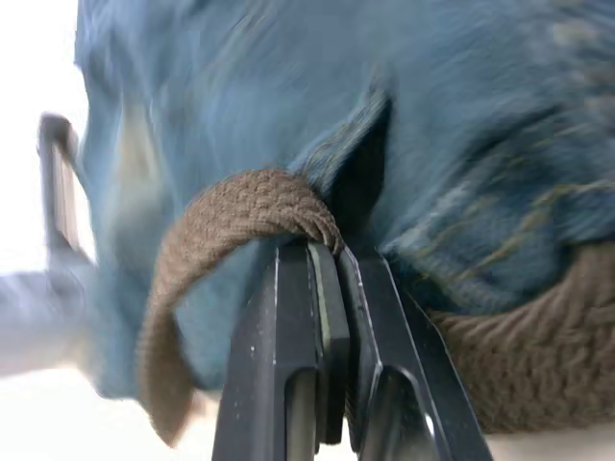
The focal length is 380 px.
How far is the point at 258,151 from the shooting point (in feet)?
0.392

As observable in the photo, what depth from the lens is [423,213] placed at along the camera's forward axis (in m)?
0.078

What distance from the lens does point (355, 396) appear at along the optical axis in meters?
0.064

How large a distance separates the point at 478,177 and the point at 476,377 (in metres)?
0.039

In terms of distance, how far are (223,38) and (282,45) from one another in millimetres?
32

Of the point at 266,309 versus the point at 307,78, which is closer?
the point at 266,309

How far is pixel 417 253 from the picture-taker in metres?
0.078

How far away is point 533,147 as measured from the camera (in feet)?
0.212

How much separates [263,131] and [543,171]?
0.258 feet

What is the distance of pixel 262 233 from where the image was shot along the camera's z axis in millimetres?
83

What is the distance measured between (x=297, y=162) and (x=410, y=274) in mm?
44

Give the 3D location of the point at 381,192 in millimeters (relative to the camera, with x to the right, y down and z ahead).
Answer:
(18, -9, 90)

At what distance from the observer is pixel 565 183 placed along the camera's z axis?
64mm

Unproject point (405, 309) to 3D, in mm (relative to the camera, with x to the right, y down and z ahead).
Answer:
(17, 13, 64)

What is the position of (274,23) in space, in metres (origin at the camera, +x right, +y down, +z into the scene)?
(-0.010, -0.065, 0.119)

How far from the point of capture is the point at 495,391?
72 mm

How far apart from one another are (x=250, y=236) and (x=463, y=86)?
0.170 ft

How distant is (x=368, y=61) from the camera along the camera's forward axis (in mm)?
92

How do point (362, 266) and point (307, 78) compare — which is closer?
point (362, 266)
